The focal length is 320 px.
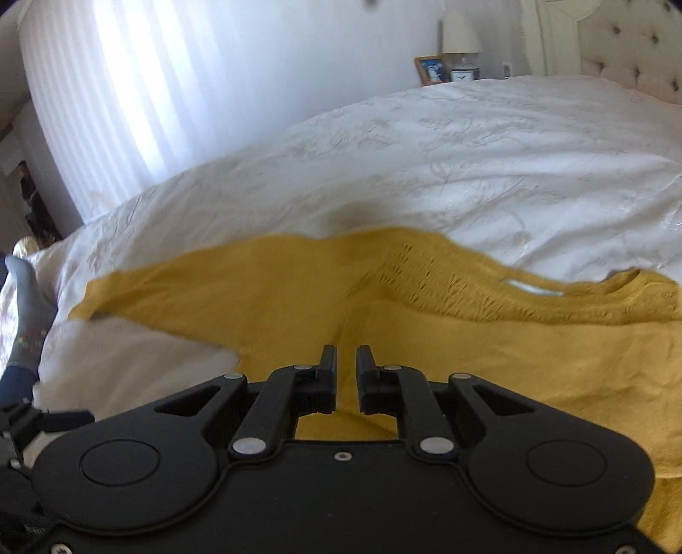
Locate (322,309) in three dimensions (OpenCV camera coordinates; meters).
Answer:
(-0.018, 0.023, 0.249)

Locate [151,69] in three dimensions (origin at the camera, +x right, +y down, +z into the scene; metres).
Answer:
(-0.785, -0.852, 0.892)

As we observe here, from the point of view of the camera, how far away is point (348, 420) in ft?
0.56

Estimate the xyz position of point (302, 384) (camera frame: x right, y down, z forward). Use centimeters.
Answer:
(-1.4, 3.3, 9.7)

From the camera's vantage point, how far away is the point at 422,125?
0.50 meters

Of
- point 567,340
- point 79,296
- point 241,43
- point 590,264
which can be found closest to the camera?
point 567,340

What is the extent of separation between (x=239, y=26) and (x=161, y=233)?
43.95 inches

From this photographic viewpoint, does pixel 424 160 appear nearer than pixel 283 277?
No

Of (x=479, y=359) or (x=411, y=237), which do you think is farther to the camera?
(x=411, y=237)

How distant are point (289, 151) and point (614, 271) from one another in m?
0.53

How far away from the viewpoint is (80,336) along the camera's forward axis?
0.29m

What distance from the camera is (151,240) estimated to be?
414 millimetres

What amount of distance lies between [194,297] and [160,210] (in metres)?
0.29

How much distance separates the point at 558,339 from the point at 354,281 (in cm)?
16.7

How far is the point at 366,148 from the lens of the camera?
0.47 metres

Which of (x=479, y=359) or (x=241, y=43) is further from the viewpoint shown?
(x=241, y=43)

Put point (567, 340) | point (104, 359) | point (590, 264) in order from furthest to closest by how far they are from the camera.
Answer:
point (104, 359) > point (590, 264) > point (567, 340)

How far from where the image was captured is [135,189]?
1185mm

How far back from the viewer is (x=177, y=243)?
38.8 centimetres

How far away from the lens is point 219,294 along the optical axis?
0.943 ft

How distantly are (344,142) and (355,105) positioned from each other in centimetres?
20.6

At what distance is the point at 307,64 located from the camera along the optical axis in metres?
1.16

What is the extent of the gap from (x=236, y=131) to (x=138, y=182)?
19.77 inches
